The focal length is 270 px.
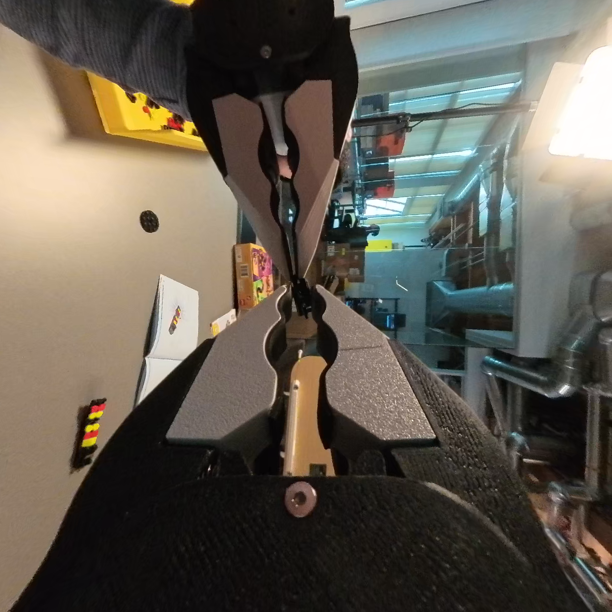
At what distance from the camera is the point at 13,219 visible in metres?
0.26

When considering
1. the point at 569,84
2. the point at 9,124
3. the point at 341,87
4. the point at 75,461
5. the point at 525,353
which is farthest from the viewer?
the point at 525,353

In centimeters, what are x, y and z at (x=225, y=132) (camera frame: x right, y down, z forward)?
(-4.2, -9.0, 14.2)

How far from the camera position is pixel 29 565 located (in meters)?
0.27

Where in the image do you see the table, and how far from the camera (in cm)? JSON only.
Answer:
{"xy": [33, 268], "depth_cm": 27.0}

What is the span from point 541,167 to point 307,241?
3476 mm

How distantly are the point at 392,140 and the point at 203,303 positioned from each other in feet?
13.89

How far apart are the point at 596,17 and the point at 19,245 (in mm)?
3927

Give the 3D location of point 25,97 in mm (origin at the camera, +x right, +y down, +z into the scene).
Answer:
(-272, -202, 263)

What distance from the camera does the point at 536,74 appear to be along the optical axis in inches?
100.90

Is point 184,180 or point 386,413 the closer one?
point 386,413

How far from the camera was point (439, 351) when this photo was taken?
4.67 m

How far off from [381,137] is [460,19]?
1.34m

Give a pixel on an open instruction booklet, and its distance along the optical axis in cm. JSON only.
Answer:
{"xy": [170, 324], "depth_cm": 44.6}

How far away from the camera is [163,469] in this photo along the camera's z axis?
0.189 feet

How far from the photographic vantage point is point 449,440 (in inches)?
2.50

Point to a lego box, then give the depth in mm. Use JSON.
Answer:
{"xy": [252, 275], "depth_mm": 659}

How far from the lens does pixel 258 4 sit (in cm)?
13.8

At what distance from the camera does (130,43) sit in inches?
7.34

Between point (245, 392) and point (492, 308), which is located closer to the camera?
point (245, 392)
